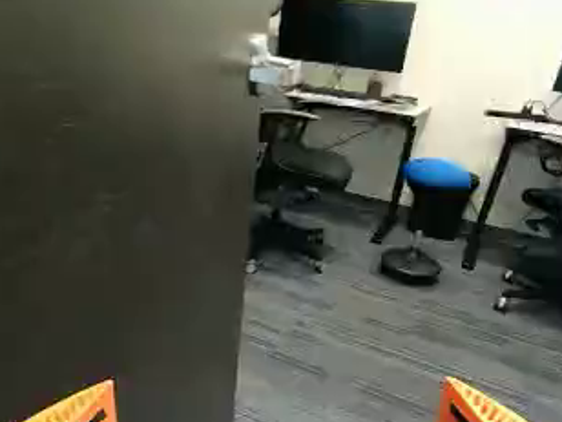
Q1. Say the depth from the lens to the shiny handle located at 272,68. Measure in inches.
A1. 26.7 in

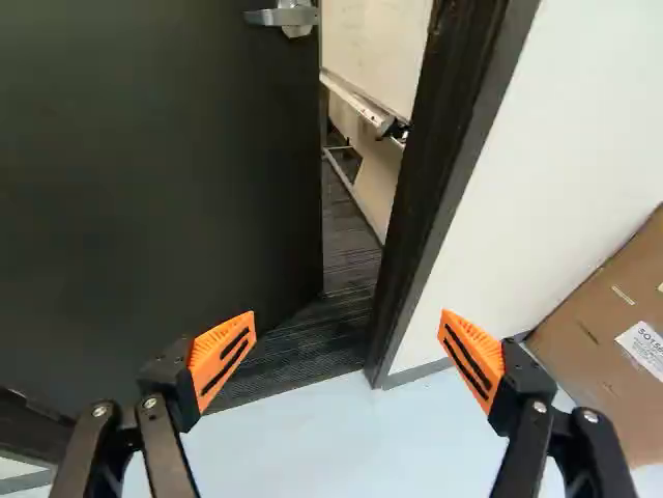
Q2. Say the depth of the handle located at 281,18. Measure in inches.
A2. 17.6 in

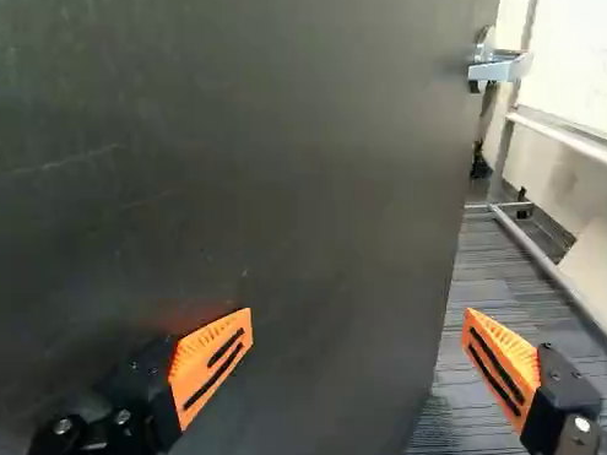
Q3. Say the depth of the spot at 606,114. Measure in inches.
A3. 35.5 in

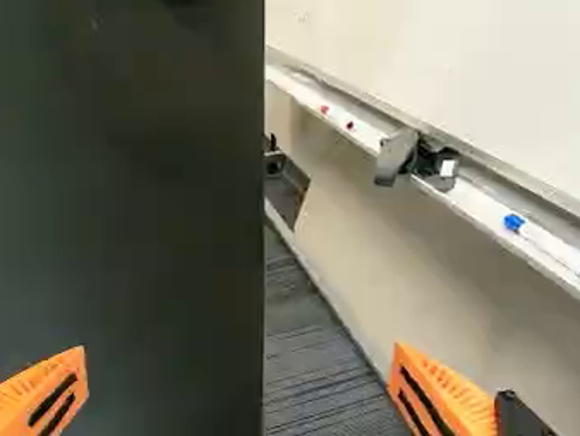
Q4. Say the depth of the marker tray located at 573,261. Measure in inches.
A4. 21.3 in

